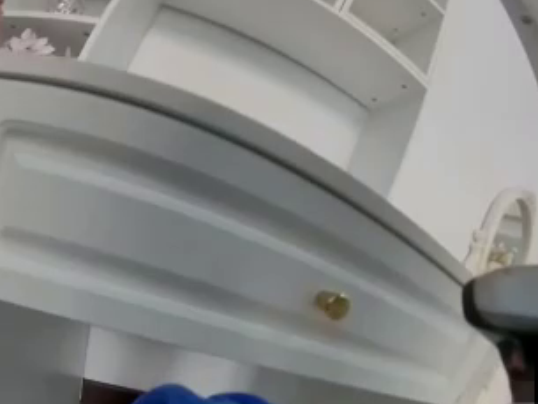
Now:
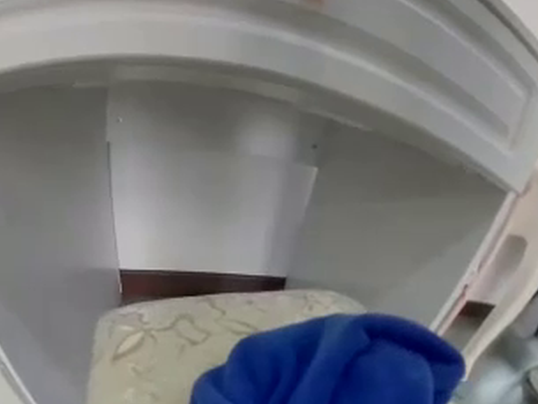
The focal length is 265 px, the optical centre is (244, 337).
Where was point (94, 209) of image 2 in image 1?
[75, 331]
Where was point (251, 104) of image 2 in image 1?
hidden
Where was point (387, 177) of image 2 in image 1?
hidden
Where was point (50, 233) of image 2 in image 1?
[35, 368]
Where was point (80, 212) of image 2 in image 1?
[63, 338]
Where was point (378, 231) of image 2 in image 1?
[329, 403]
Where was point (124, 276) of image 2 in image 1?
[87, 386]
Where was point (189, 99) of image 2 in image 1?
hidden
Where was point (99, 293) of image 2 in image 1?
out of view
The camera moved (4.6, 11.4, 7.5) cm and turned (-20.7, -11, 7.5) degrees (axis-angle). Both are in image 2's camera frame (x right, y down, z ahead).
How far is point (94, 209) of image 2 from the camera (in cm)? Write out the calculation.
Match in image 1: (75, 331)
Lens distortion: too large to triangulate
Estimated depth ≈ 54.0 cm
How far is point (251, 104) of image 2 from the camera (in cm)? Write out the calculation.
Match in image 1: hidden, so can't triangulate
Estimated depth ≈ 53.6 cm
